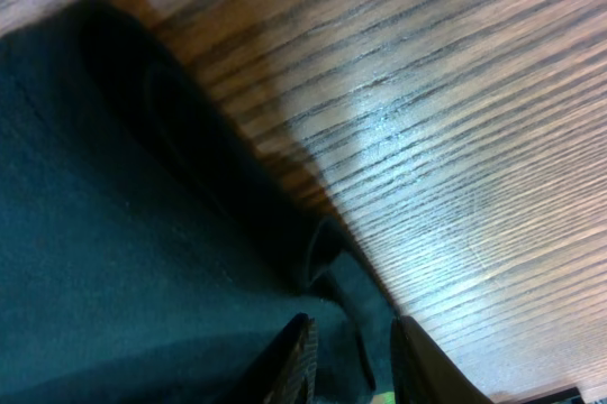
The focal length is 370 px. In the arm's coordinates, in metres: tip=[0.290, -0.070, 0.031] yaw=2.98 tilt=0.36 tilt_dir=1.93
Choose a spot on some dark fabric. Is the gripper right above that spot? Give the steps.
Dark fabric: at (146, 295)
Going straight down, the gripper lands at: (331, 232)
Gap right in the image ≈ -0.061 m
Gap up in the image ≈ -0.011 m
Image right, in the arm's axes = (cos(yaw), sin(yaw)) = (cos(2.98), sin(2.98)) = (-0.987, 0.161)
Image up, in the arm's axes = (-sin(yaw), cos(yaw)) = (-0.161, -0.987)
Move = gap right × image right + gap up × image up = -0.061 × (-0.987, 0.161) + (-0.011) × (-0.161, -0.987) = (0.062, 0.001) m
Target = tip + move = (0.290, -0.070) + (0.062, 0.001) = (0.352, -0.069) m
Distance to move = √(0.062² + 0.001²) = 0.062 m
Lined up (within 0.02 m)? 0.062 ≥ 0.02, so no
